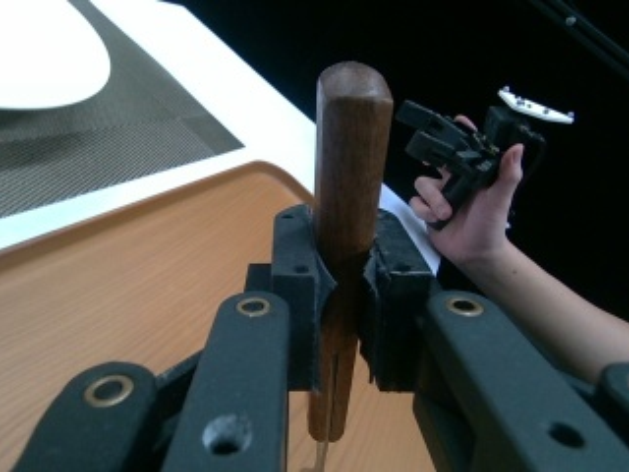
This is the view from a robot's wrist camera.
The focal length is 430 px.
<question>farther from camera: point (488, 349) or point (303, 181)? Answer in a sentence.</question>
<answer>Seen from the camera, of point (488, 349) and point (303, 181) the further one is point (303, 181).</answer>
<question>Looking at this photo, what's the depth of point (551, 321)? Answer in a sentence.</question>
<answer>The camera depth at point (551, 321) is 478 mm.</answer>
<question>Is point (185, 244) nearer than 120 mm to the camera or not? Reply YES or NO.</question>
<answer>NO.</answer>
